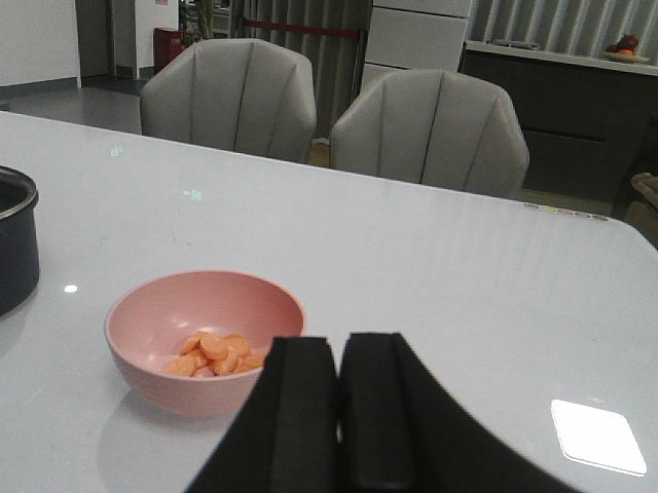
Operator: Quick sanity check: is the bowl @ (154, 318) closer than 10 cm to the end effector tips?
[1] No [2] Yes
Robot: [1] No
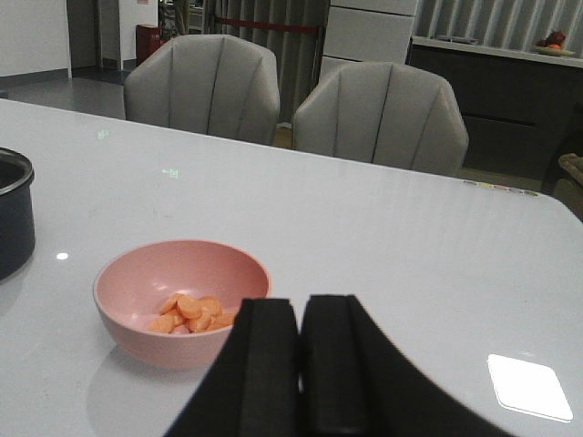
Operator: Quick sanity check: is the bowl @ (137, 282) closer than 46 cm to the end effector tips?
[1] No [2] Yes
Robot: [2] Yes
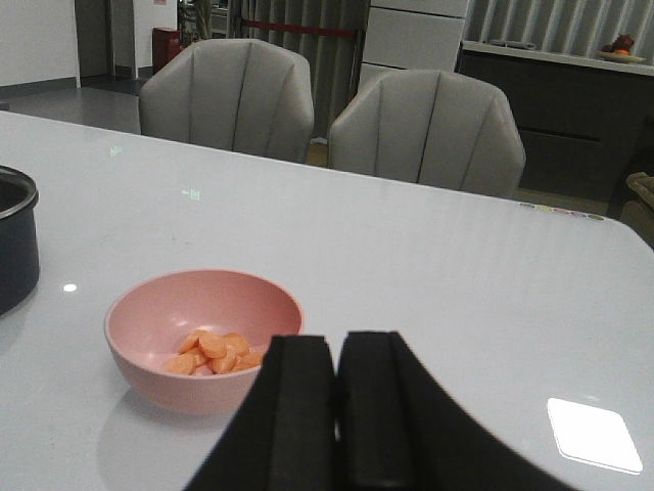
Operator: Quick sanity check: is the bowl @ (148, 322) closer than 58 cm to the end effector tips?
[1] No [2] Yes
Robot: [2] Yes
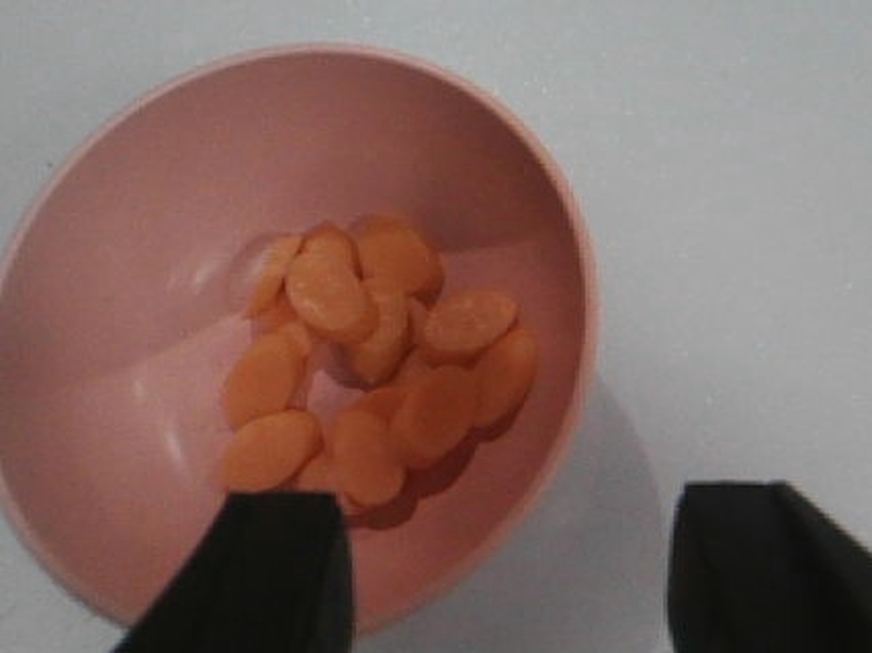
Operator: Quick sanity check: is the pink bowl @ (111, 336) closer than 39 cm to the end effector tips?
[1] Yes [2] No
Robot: [1] Yes
